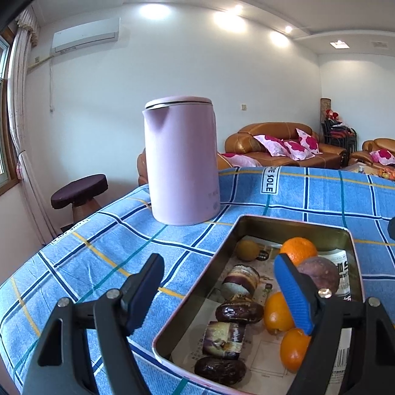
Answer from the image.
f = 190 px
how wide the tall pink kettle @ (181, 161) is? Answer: approximately 0.124 m
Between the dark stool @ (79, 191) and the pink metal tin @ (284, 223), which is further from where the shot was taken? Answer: the dark stool
